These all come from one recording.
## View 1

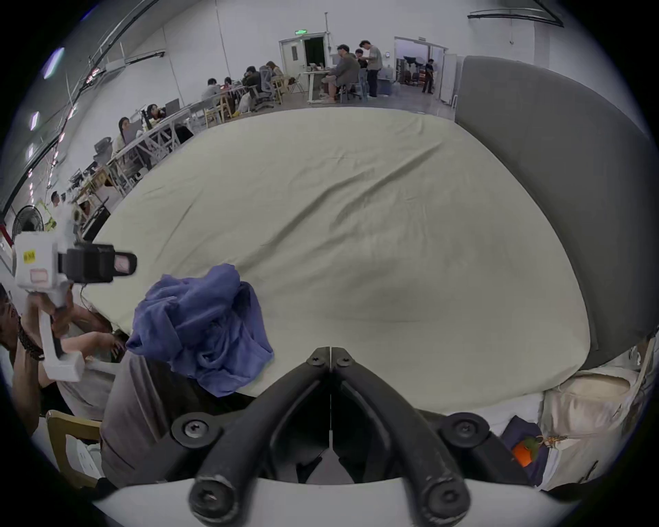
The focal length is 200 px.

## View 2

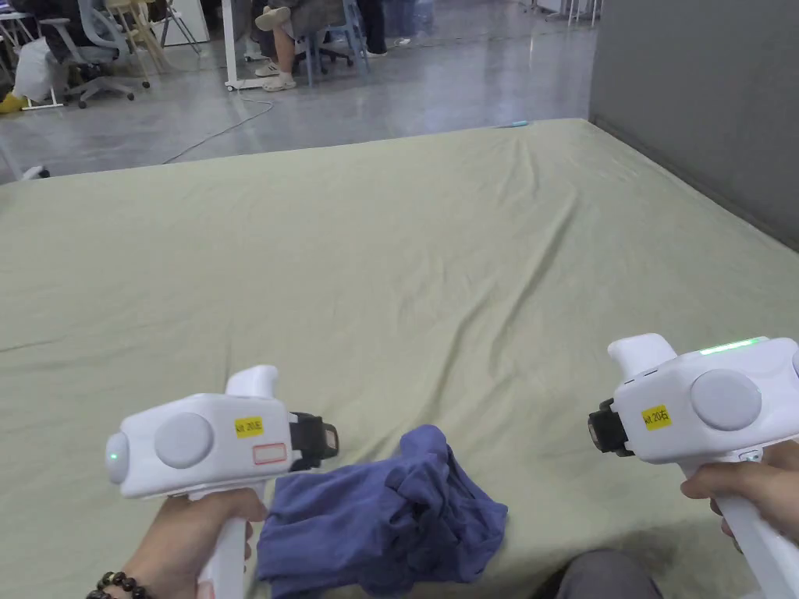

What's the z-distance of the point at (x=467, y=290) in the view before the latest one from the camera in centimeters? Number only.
27

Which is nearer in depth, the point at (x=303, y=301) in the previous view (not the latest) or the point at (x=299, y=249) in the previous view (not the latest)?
point at (x=303, y=301) in the previous view (not the latest)

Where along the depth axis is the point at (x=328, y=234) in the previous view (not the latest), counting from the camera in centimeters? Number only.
35

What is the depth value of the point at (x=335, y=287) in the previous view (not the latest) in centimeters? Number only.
29

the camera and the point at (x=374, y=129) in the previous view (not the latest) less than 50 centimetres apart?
nope

